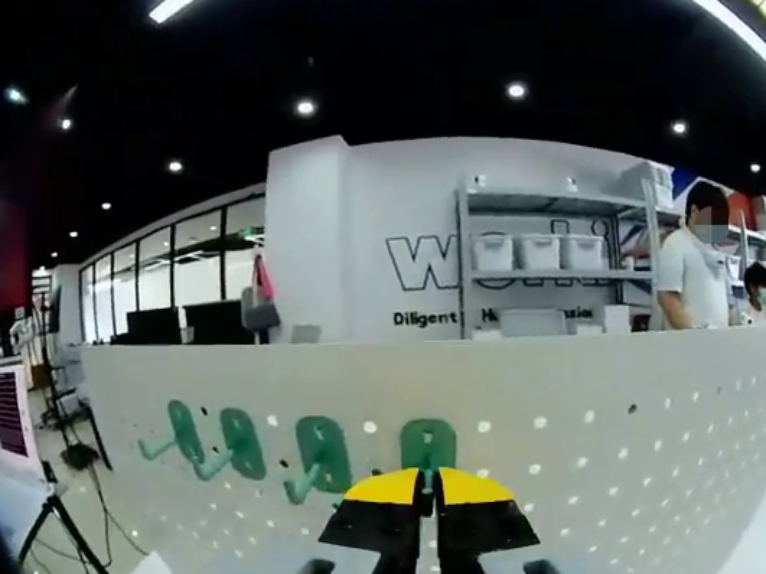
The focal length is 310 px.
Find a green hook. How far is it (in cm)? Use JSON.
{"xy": [427, 443], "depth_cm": 12.9}
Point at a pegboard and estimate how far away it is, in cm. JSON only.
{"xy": [641, 433], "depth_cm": 12.6}
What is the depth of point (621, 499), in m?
0.13
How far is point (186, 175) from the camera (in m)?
2.48
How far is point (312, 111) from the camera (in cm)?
172.7
